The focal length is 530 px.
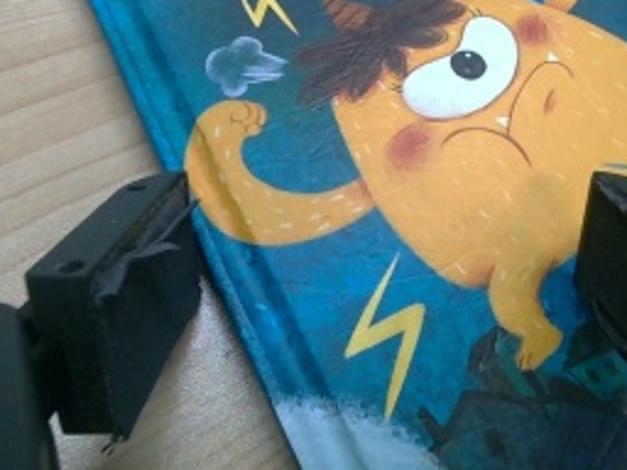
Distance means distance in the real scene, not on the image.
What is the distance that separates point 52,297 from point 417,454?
5.6 cm

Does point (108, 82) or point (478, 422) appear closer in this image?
point (478, 422)

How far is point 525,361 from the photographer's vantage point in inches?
3.49

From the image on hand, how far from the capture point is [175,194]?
8.6 centimetres

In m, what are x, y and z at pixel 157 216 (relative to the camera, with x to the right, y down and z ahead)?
(-0.023, -0.003, 0.080)

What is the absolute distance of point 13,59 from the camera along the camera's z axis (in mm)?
121

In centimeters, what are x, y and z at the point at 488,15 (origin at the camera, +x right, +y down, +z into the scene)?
(4.4, -5.5, 12.7)

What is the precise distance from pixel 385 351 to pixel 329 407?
13 millimetres

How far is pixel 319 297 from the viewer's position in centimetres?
9.0

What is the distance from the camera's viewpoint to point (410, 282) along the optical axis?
3.63 inches

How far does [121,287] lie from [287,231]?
0.109 ft

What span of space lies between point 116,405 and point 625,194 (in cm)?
8.0

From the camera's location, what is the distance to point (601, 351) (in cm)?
9.0

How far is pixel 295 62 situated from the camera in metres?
0.115

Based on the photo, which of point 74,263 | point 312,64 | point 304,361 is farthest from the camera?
point 312,64

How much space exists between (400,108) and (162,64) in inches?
2.08

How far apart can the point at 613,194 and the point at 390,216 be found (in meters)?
0.038

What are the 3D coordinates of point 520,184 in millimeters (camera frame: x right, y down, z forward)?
(41, -10, 103)

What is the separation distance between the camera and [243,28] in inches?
4.84

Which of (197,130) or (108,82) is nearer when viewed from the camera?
(197,130)

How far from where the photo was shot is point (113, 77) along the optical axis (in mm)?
124

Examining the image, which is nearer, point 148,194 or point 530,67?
point 148,194

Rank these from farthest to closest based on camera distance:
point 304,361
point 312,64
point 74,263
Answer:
point 312,64, point 304,361, point 74,263
